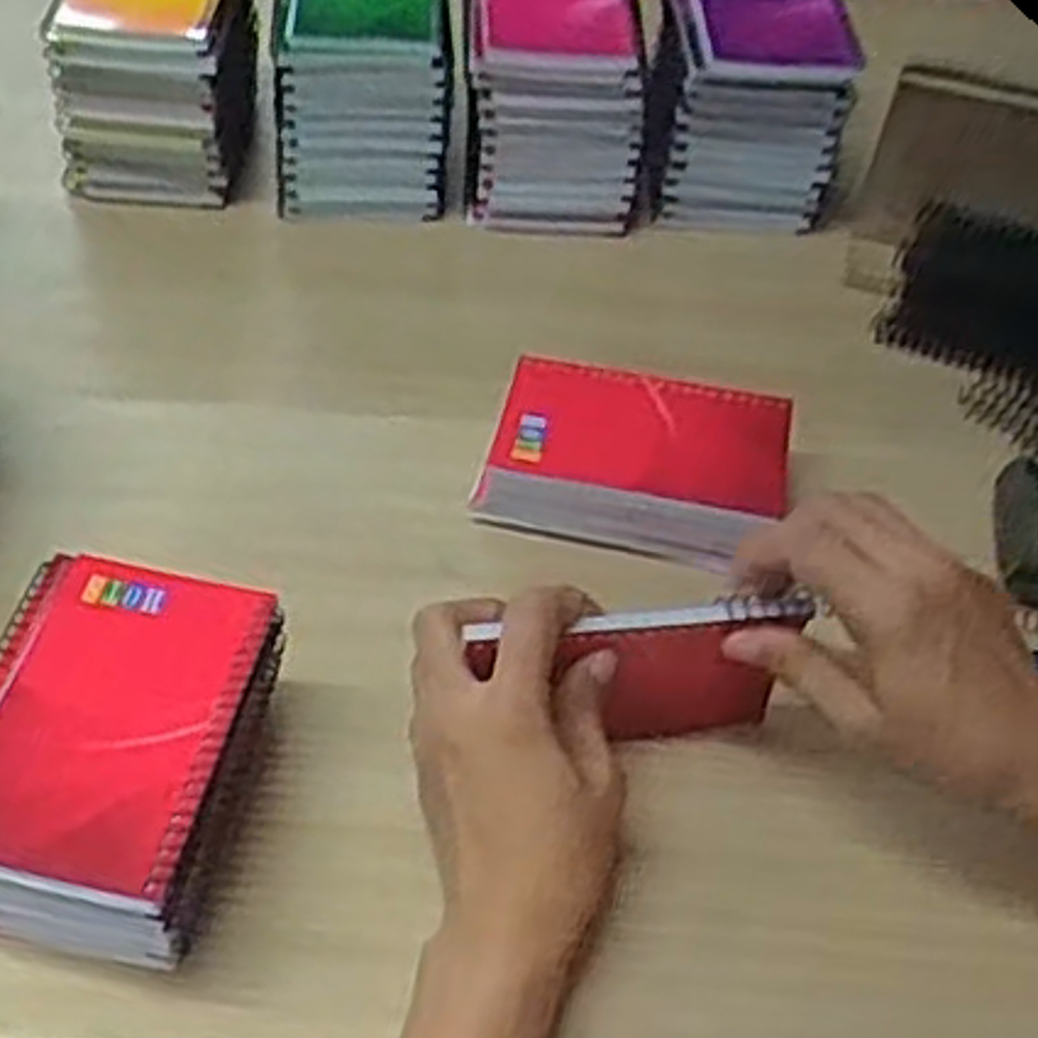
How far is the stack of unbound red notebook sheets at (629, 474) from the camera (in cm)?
66.4
